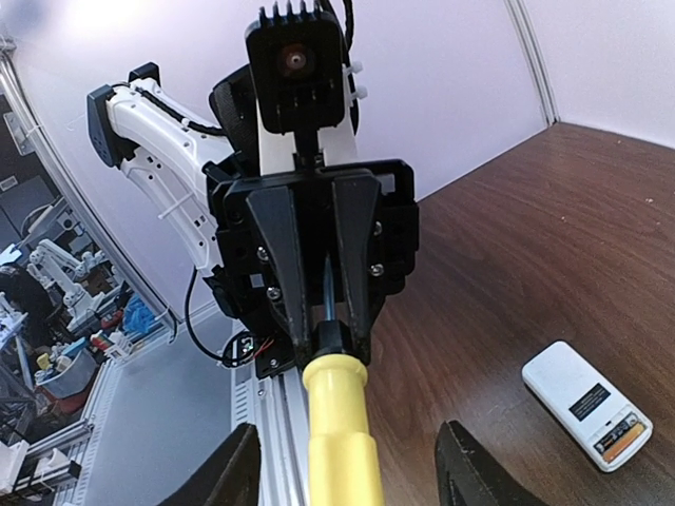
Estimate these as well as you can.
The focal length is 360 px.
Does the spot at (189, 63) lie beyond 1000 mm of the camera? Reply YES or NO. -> NO
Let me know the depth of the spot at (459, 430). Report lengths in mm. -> 82 mm
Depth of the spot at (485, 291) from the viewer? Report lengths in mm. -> 418 mm
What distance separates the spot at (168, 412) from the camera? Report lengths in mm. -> 494 mm
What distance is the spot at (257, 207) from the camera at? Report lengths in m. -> 0.145 m
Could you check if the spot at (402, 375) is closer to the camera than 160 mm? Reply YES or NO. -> NO
